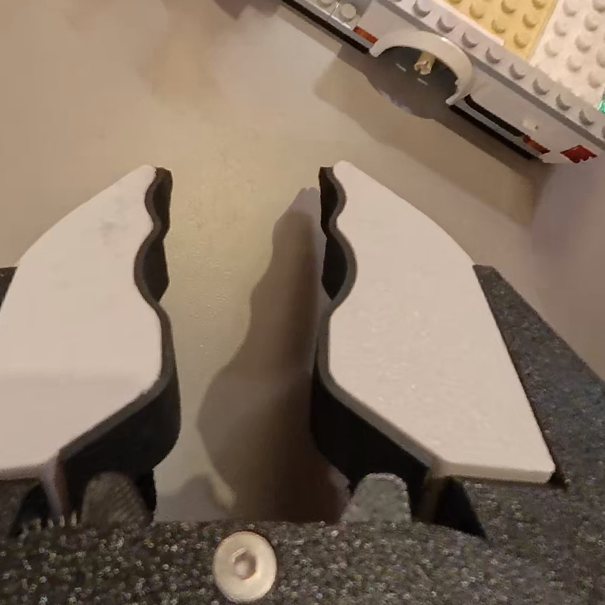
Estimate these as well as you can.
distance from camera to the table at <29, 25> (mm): 128
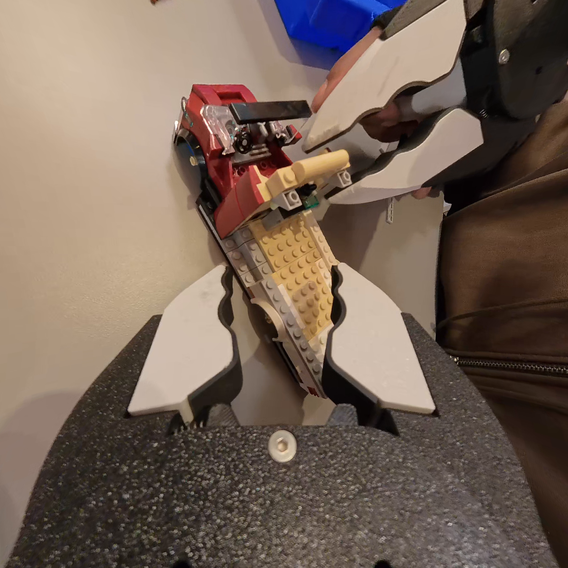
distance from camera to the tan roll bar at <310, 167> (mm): 102
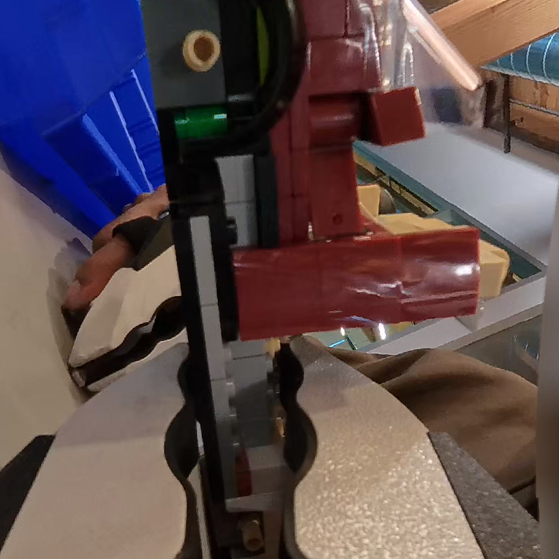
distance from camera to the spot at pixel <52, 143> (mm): 297
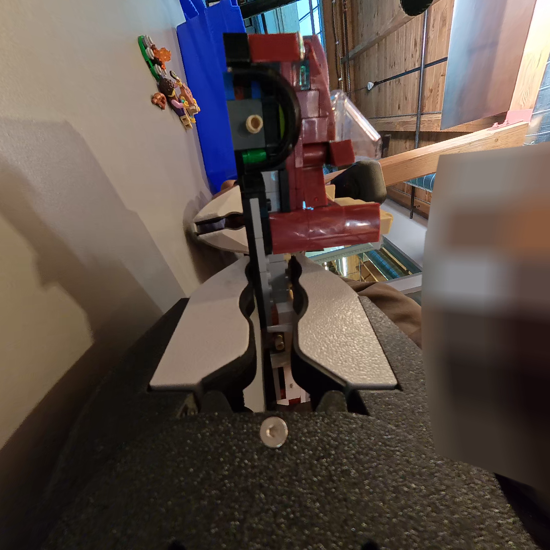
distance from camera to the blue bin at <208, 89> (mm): 332
